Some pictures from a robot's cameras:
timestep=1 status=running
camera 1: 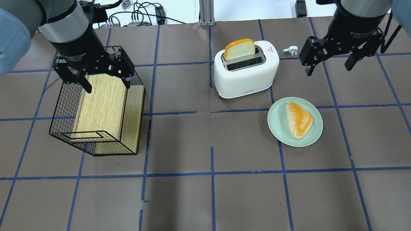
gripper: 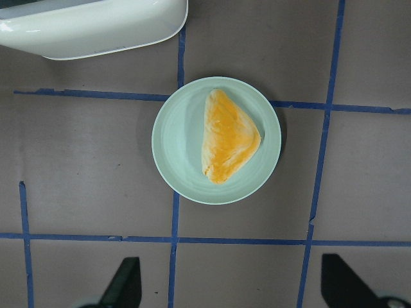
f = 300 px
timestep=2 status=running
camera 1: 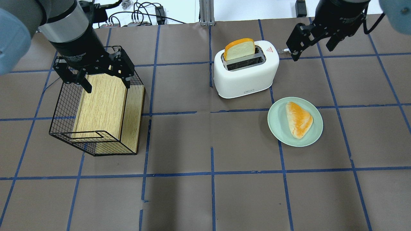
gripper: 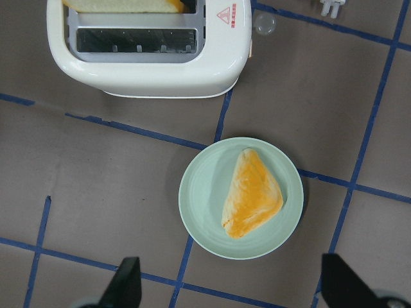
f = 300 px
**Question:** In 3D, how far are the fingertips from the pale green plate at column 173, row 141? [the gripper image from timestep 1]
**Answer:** 32.2 cm

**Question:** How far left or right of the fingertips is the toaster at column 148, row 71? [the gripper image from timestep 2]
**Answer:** left 7.5 cm

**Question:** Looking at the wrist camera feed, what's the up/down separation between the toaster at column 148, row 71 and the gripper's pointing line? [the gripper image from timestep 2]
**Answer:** up 12.8 cm

